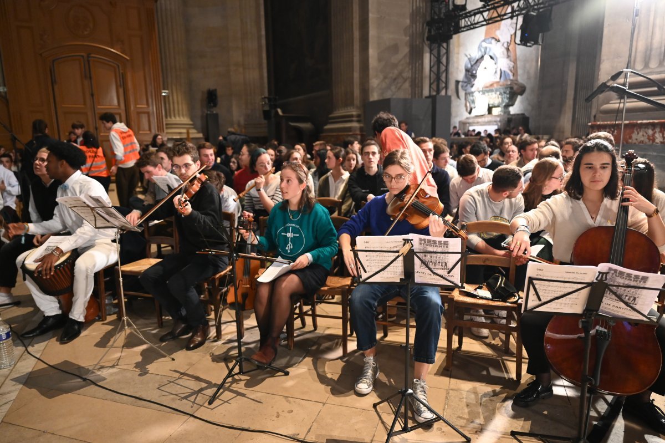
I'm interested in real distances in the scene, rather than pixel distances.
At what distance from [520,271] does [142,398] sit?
115 inches

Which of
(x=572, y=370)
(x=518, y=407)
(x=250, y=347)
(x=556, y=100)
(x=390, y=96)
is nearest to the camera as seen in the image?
(x=572, y=370)

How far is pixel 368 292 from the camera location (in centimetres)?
282

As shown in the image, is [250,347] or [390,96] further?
[390,96]

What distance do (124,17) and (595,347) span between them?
40.7 ft

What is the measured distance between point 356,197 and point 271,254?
52.5 inches

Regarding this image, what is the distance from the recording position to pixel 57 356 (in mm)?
3387

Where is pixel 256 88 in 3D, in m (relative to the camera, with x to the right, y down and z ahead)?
(-2.39, -4.20, 13.25)

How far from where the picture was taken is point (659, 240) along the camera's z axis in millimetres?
2455

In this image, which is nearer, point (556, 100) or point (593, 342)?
point (593, 342)

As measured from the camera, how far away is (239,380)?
9.71ft

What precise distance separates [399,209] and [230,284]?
70.9 inches

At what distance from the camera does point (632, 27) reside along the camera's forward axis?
4754 mm

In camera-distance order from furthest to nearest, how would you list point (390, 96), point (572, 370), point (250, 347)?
point (390, 96) → point (250, 347) → point (572, 370)

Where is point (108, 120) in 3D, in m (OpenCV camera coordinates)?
(-3.56, -1.61, 6.68)

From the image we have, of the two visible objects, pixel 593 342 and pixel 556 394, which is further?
pixel 556 394

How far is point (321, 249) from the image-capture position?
126 inches

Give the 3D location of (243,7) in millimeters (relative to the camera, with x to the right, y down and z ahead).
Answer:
(-2690, -6469, 12703)

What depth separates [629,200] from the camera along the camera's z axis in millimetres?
2238

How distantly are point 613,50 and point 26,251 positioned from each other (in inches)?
297

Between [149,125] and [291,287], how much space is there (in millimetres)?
10085

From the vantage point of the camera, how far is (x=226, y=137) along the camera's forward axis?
348 inches

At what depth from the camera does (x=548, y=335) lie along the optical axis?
2.28 meters
